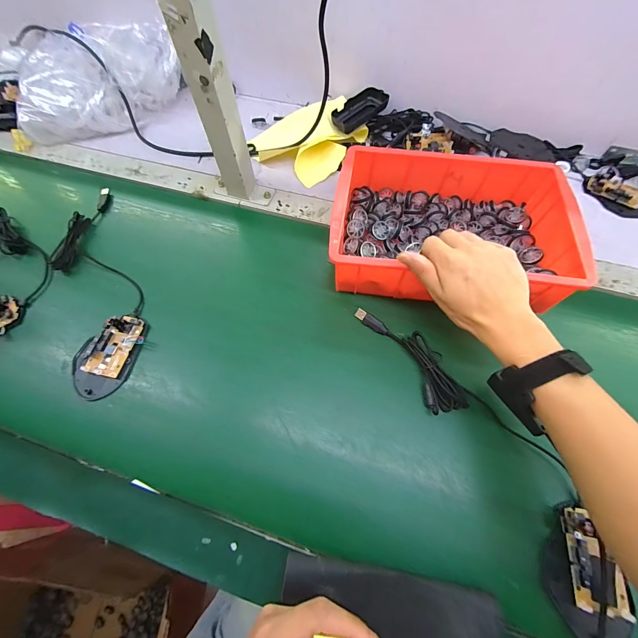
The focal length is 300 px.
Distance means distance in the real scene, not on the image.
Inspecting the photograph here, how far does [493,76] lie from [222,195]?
1.587 ft

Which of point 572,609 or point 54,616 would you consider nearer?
point 572,609

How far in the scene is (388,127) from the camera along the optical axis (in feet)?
1.801

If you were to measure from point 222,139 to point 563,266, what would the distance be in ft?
1.504

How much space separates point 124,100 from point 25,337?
454mm

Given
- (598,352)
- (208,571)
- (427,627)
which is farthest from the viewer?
(598,352)

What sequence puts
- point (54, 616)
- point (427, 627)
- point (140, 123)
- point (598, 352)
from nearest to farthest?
point (427, 627), point (598, 352), point (140, 123), point (54, 616)

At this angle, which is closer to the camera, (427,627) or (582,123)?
(427,627)

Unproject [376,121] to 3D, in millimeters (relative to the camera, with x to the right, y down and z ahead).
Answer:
(105, -365, 552)

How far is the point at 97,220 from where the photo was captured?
1.554 ft

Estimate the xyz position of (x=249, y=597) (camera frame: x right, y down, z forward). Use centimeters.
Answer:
(-6.4, 25.6, 27.4)

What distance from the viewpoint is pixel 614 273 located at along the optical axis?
0.428 meters

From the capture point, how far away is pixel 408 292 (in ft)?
1.273

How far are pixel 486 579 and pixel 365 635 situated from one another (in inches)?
5.50

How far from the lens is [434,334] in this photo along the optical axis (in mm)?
389

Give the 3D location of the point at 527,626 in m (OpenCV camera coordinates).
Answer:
(0.189, 0.280, 0.272)

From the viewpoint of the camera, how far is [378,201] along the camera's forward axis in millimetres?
450

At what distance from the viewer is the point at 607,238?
1.515 feet

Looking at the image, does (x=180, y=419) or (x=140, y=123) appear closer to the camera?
(x=180, y=419)

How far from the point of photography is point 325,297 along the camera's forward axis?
416 millimetres

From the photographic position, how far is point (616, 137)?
0.501 meters

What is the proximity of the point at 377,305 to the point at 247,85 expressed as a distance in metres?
0.547

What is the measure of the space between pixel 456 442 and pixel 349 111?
21.68 inches
